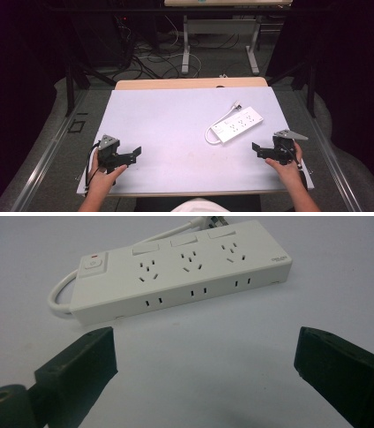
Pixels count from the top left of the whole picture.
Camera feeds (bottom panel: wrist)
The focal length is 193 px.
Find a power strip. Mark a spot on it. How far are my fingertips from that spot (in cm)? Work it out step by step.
Where the fingertips would meet: pixel (201, 333), depth ≈ 11.2 cm
Power strip: pixel (177, 271), depth ≈ 18.7 cm
Forward = object depth − fingertip depth = 18.7 − 11.2 = 7.5 cm
Right of the fingertips ≈ -1.8 cm
Down from the fingertips ≈ -5.6 cm
Straight-line distance = √(forward² + right² + down²) = √(7.5² + (-1.8)² + (-5.6)²) = 9.5 cm
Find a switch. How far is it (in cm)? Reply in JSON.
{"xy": [94, 262], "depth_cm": 20.8}
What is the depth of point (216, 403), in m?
0.134
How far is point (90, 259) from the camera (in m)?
0.213
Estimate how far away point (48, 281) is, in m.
0.245
